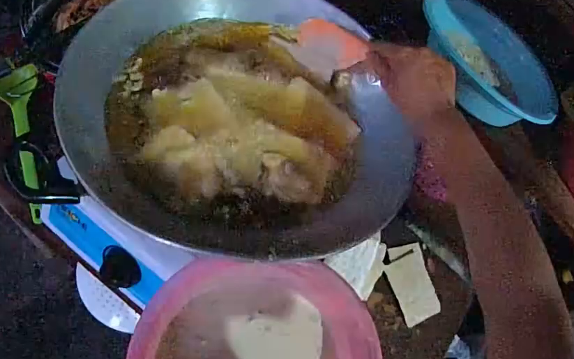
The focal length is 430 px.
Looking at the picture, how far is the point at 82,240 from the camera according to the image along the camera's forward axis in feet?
1.58

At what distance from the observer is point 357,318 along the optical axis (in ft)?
1.37

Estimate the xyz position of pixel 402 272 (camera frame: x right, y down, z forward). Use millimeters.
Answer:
(180, 131, 632)

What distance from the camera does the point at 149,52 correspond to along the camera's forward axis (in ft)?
1.63

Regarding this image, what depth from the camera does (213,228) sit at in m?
0.42

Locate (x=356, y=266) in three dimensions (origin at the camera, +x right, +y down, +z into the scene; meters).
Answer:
(0.098, 0.116, 0.588)

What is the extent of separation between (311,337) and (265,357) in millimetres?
55

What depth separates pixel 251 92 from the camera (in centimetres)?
49.6

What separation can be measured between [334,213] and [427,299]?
0.27 metres

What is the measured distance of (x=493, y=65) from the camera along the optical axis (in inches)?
29.87

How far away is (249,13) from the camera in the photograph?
1.819 ft

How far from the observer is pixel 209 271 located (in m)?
0.43

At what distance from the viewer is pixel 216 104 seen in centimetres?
47.8

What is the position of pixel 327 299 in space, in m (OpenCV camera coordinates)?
(0.046, 0.126, 0.451)
